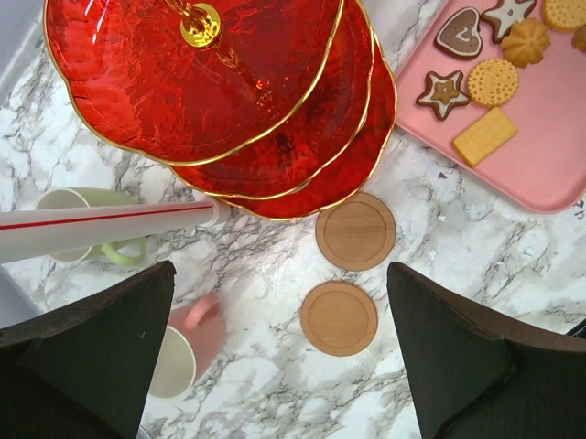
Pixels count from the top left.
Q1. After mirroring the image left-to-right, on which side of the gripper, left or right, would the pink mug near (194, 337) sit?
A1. right

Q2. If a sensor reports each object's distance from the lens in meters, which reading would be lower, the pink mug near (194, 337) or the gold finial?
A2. the gold finial

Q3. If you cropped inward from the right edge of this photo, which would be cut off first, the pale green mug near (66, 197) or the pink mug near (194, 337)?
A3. the pink mug

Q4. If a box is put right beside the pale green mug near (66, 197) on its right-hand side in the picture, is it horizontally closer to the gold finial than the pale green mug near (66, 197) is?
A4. yes

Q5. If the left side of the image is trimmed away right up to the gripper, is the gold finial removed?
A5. yes

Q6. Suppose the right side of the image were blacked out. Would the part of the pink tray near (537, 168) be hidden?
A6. yes

